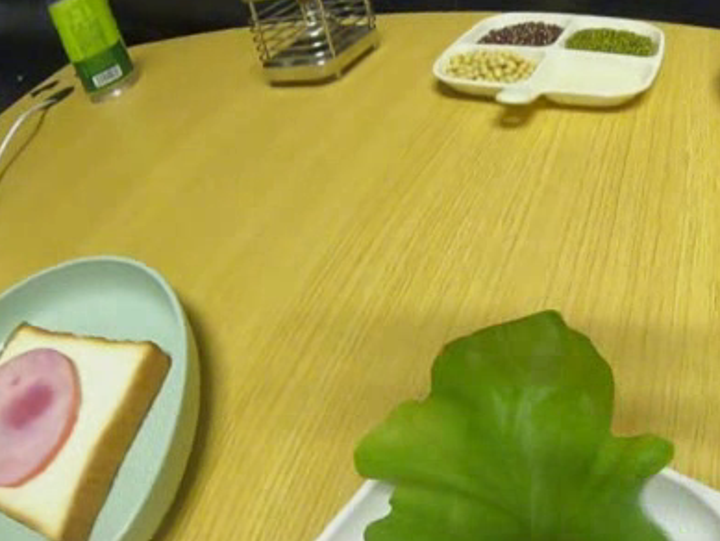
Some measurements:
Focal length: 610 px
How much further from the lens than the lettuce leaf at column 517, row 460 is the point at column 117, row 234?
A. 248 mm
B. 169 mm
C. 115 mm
A

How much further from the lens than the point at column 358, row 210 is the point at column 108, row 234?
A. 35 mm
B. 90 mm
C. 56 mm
C

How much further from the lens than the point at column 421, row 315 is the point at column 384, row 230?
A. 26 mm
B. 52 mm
B

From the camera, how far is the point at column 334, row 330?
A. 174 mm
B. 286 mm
B

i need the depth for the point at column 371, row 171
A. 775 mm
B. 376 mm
B

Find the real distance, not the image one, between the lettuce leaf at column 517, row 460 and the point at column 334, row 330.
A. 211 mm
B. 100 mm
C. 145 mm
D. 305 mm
C

